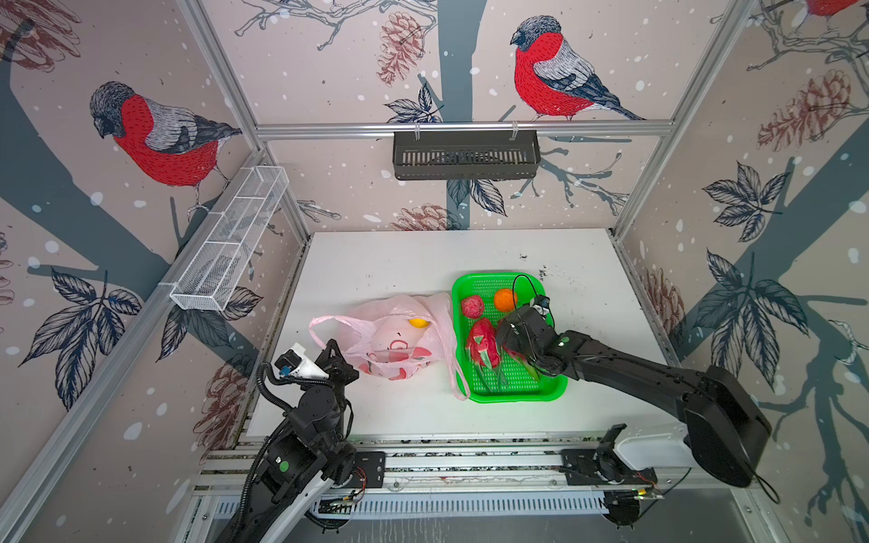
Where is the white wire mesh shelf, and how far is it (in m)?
(226, 241), 0.795 m
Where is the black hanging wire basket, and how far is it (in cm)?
(435, 155), 110.3 cm
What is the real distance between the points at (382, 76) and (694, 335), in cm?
110.1
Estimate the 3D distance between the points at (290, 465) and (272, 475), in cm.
3.2
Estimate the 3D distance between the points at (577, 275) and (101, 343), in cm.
117.6
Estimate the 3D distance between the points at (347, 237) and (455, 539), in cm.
96.2
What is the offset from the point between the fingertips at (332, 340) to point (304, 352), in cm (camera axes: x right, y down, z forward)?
-1.8, -0.3, -10.3
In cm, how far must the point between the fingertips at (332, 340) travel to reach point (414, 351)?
22.2
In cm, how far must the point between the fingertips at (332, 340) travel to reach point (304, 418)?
22.7
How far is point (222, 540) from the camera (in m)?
0.497
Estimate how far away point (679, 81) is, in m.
0.877
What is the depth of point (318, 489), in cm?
62.5
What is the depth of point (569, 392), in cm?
78.4
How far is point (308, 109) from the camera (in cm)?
93.9
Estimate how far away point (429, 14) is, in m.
0.786
